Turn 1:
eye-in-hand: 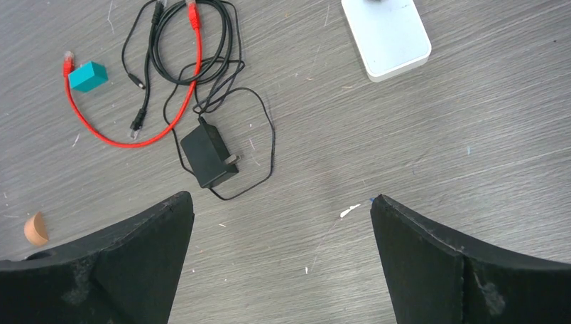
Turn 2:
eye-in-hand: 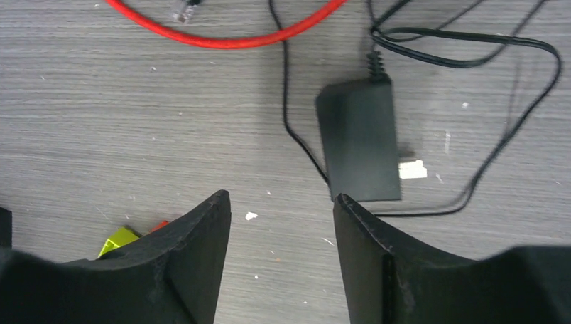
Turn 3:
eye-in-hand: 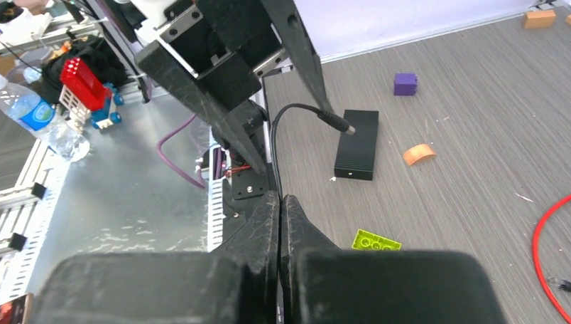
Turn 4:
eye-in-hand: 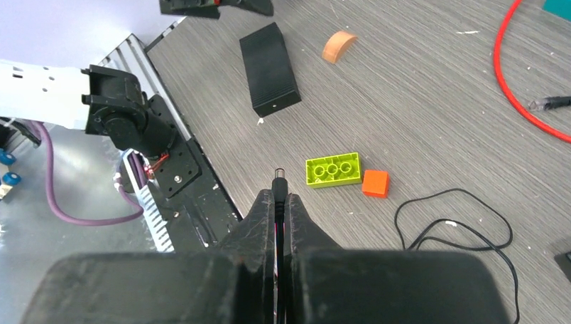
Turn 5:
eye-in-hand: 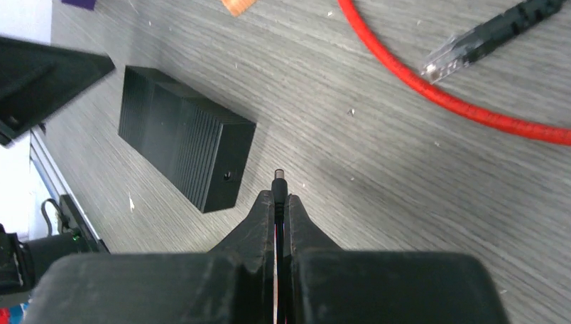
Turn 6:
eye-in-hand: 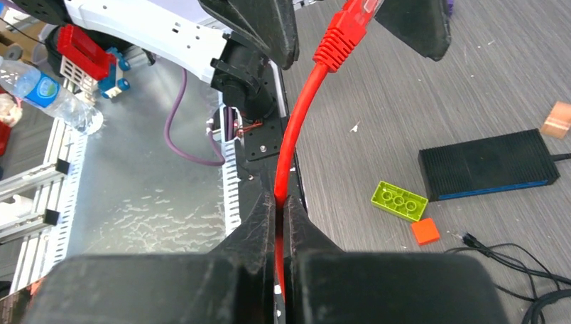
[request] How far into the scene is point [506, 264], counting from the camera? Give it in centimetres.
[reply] 34.6 cm
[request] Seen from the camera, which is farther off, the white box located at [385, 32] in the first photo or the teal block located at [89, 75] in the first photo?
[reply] The teal block
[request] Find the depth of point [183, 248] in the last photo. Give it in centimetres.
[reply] 49.5 cm
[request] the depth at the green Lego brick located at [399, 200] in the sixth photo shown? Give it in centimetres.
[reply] 40.7 cm
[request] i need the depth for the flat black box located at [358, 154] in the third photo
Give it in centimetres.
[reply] 53.6 cm
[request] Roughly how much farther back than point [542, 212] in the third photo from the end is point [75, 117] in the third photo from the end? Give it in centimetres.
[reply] 7.6 cm
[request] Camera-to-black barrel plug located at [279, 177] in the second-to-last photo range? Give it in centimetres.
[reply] 14.7 cm
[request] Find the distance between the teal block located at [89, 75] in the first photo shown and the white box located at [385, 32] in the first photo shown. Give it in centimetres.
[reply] 42.6 cm
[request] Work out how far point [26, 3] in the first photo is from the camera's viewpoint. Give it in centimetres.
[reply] 54.9 cm
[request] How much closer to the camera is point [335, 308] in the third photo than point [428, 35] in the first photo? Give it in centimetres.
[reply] 31.1 cm
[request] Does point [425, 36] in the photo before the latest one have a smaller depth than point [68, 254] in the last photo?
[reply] Yes
